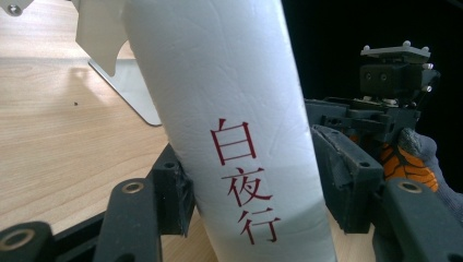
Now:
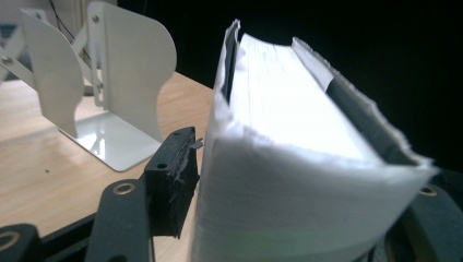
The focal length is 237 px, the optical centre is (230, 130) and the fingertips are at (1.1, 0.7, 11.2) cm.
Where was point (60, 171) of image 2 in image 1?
[89, 108]
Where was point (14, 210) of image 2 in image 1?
[40, 136]
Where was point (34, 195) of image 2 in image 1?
[61, 126]
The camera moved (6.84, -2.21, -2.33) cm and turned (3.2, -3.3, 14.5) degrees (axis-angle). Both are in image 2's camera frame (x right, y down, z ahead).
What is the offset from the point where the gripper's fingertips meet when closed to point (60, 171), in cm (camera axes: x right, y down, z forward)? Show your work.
In image 1: (89, 108)
Lens distortion: small
Corrected for the turn = (89, 108) rotated by (-3.2, 3.3, -14.5) degrees = (107, 155)
Disparity in x = 107 - 60 = 47 px
Pixels from centre = 107 - 230 = -123 px
Depth = (focal length * move right - pixels from centre * move ahead) / disparity = (237 * 6.84 - (-123) * (-2.33)) / 47 = (1621.08 - 286.59) / 47 = 1334.49 / 47 = 28.4 cm
Right of the camera ≈ -20.6 cm
Down from the camera ≈ 5.0 cm
From the fingertips = (right, down, depth) - fingertips = (-20.6, 5.0, 28.4) - (1.1, 0.7, 11.2) = (-21.7, 4.3, 17.2) cm
Between the fingers? no
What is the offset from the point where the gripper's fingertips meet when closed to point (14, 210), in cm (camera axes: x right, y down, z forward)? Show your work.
In image 1: (40, 136)
Lens distortion: small
Corrected for the turn = (40, 136) rotated by (-3.2, 3.3, -14.5) degrees = (69, 193)
Disparity in x = 69 - 14 = 55 px
Pixels from centre = 69 - 230 = -161 px
Depth = (focal length * move right - pixels from centre * move ahead) / disparity = (237 * 6.84 - (-161) * (-2.33)) / 55 = (1621.08 - 375.13) / 55 = 1245.95 / 55 = 22.7 cm
Right of the camera ≈ -20.9 cm
Down from the camera ≈ 7.7 cm
From the fingertips = (right, down, depth) - fingertips = (-20.9, 7.7, 22.7) - (1.1, 0.7, 11.2) = (-22.0, 7.0, 11.5) cm
Between the fingers? no
